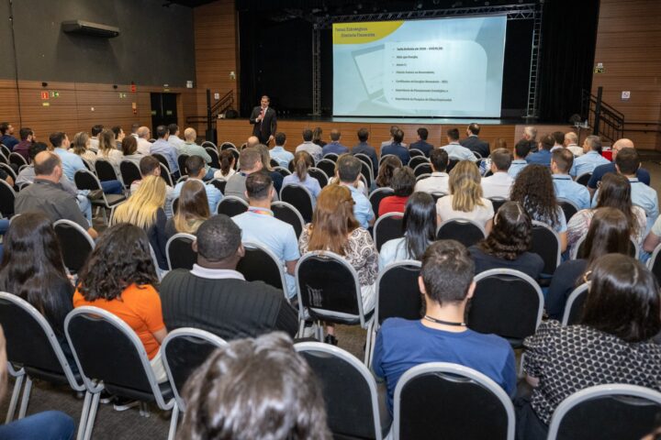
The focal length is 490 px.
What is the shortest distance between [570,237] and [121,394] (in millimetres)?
3375

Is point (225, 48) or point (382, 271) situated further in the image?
point (225, 48)

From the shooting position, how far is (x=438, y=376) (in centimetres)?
156

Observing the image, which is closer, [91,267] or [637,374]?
[637,374]

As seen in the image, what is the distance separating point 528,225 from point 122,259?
2189mm

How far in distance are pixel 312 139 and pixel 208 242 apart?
7.38 m

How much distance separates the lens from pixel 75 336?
84.0 inches

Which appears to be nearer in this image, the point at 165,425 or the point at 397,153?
the point at 165,425

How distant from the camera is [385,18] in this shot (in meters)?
14.8

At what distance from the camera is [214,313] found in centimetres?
219

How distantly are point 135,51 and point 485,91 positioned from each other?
10219 mm

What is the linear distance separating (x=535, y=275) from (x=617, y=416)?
57.5 inches

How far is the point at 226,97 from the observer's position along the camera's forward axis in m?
16.8

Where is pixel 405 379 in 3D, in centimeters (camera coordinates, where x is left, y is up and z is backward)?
(-25, -53, -161)

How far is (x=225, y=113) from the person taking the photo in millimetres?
15984

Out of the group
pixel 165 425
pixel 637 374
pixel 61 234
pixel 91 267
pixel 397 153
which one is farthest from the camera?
pixel 397 153

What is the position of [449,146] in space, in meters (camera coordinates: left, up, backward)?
(-1.98, 1.23, -8.13)

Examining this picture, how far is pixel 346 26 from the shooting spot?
49.7 feet

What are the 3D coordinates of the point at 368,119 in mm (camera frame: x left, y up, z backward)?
(-1127, 2973, -14477)

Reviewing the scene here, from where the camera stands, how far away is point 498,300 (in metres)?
2.67

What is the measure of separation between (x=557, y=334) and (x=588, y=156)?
5.74m

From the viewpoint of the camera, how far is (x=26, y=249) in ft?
7.93

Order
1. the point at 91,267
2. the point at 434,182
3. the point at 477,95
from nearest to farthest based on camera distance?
the point at 91,267 < the point at 434,182 < the point at 477,95
